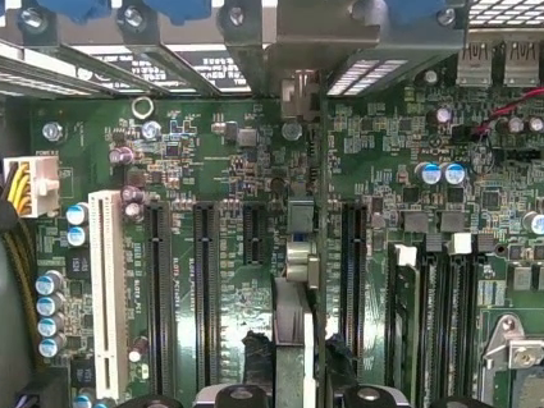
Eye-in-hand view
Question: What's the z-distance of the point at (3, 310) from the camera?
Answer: 20.4 cm

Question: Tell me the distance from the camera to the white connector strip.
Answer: 20.7 cm

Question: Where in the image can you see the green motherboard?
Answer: (236, 141)

